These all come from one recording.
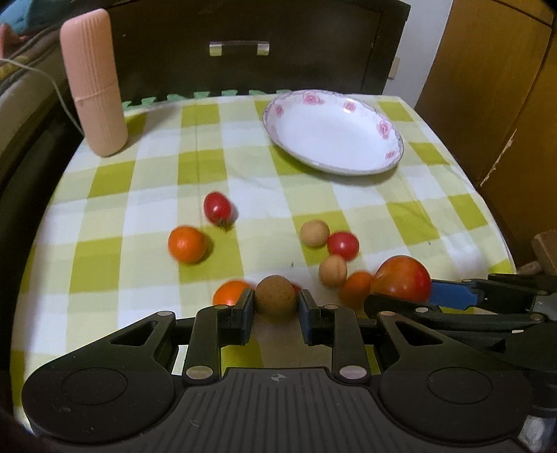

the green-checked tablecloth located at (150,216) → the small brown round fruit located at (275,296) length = 16.6 cm
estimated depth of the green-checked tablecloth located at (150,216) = 23.7 cm
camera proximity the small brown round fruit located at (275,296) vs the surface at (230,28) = the small brown round fruit located at (275,296)
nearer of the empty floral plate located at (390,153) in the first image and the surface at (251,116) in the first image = the empty floral plate located at (390,153) in the first image
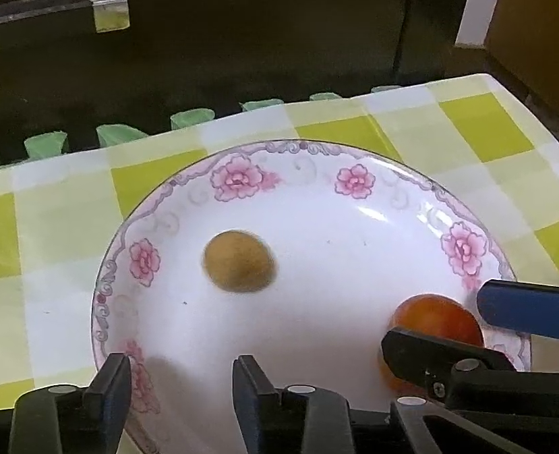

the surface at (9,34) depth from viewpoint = 21.6 cm
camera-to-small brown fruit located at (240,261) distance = 23.2 cm
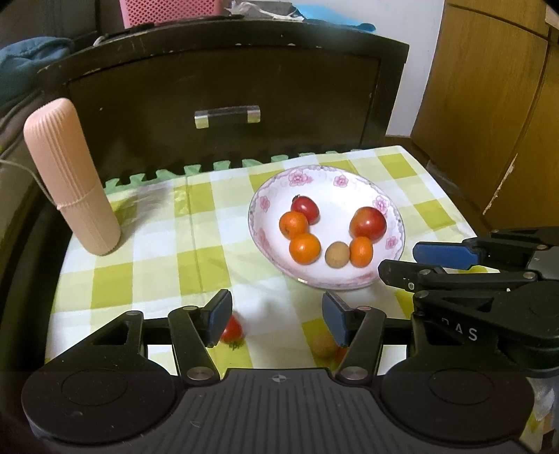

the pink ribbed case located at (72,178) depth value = 18.6 cm
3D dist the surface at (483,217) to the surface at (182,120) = 83.7 cm
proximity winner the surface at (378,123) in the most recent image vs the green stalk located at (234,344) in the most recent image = the green stalk located at (234,344) in the most recent image
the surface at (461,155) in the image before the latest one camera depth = 31.4 cm
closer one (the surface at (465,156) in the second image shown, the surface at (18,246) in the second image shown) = the surface at (18,246) in the second image shown
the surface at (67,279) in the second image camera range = 22.5 cm
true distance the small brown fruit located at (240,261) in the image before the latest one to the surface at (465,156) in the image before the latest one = 17.5 cm
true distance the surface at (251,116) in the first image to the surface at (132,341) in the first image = 34.4 cm
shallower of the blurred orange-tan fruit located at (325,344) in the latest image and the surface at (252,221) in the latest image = the blurred orange-tan fruit located at (325,344) in the latest image
